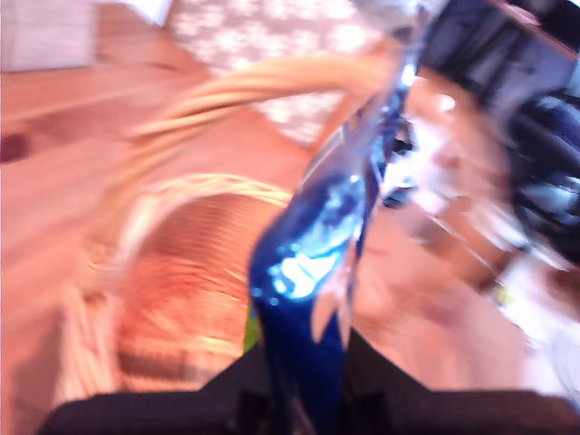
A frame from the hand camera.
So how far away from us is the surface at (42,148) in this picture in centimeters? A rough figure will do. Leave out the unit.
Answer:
35
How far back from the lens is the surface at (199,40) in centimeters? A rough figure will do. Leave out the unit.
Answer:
58
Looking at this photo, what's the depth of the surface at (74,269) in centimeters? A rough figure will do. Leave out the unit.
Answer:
29
